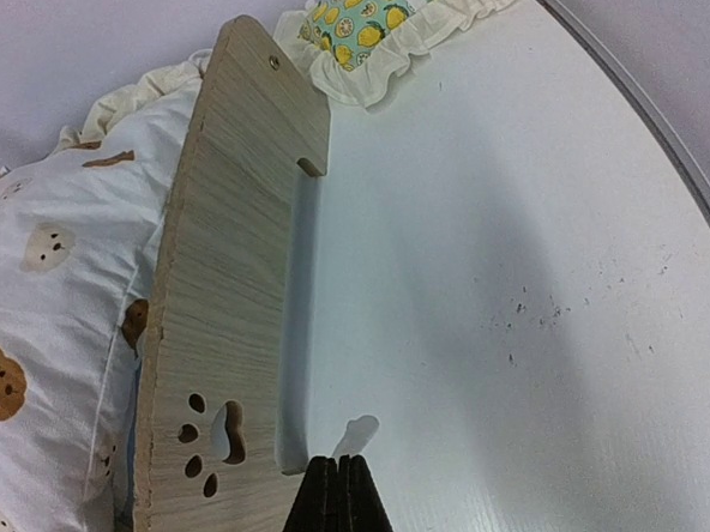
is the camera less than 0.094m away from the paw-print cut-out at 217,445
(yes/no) no
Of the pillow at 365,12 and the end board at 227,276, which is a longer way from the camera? the pillow
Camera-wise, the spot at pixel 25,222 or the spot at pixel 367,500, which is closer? the spot at pixel 367,500
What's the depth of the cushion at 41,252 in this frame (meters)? 0.185m
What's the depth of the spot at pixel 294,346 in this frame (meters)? 0.315m
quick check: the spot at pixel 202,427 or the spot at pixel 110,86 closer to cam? the spot at pixel 202,427
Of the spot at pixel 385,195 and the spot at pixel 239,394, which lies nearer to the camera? the spot at pixel 239,394
